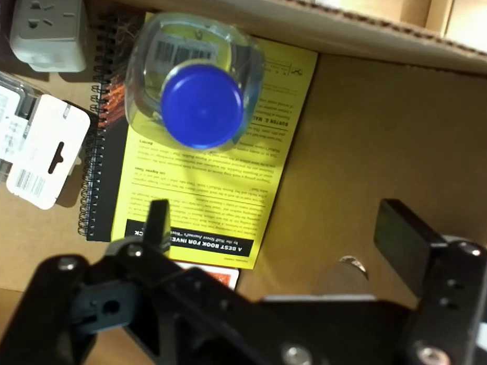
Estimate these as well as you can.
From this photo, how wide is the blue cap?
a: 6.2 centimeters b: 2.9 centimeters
b: 2.9 centimeters
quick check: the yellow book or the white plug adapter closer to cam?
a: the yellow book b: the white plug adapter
b: the white plug adapter
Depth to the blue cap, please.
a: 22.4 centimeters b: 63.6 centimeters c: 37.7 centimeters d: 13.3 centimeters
d: 13.3 centimeters
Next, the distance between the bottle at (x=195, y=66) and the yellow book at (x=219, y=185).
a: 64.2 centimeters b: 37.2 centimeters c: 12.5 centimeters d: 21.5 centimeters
d: 21.5 centimeters
